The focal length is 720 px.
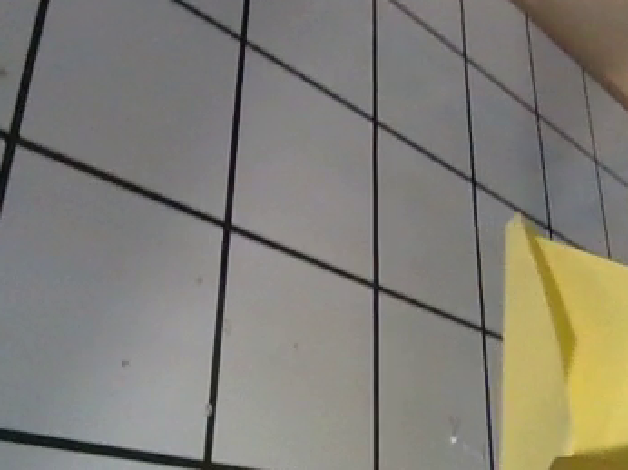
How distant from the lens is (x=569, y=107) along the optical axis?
639mm

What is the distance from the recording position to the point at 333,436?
1.063 feet

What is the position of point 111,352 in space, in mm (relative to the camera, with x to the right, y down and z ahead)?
(-73, 42, 253)

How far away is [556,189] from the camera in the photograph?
0.574 metres

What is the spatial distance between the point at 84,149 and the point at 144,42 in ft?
0.210

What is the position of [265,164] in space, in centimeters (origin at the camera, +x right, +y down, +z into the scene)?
(-2.3, -3.3, 33.9)

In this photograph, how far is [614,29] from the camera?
2.242 ft

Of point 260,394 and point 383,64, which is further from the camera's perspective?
point 383,64

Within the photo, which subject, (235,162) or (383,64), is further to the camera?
(383,64)

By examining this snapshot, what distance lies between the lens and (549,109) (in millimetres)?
607

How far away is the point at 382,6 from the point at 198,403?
290 millimetres

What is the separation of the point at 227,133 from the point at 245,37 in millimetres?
59

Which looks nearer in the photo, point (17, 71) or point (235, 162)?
point (17, 71)

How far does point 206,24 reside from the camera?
0.334 m

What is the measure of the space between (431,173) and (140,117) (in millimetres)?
210

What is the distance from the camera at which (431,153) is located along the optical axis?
451 mm

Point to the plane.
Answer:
(588,354)

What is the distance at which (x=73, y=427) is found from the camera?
23.5cm
